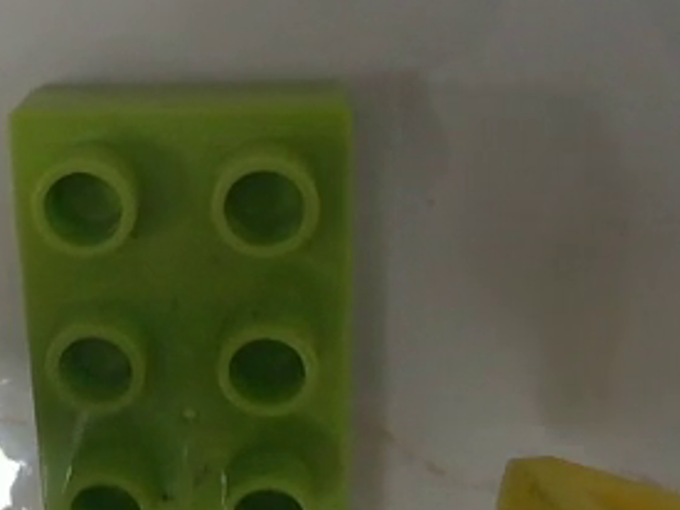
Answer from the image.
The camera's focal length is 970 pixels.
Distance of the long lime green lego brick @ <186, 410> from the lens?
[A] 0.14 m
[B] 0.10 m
[B] 0.10 m
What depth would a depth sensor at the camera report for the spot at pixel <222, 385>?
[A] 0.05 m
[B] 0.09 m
[B] 0.09 m
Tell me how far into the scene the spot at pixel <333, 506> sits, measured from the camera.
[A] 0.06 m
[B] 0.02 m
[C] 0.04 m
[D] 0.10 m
[D] 0.10 m
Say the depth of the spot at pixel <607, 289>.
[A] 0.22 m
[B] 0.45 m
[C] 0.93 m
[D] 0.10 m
[D] 0.10 m
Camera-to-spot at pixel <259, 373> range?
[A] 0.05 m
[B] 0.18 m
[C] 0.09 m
[C] 0.09 m
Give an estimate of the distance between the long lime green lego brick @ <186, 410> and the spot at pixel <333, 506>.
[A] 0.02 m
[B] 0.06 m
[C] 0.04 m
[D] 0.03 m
[A] 0.02 m
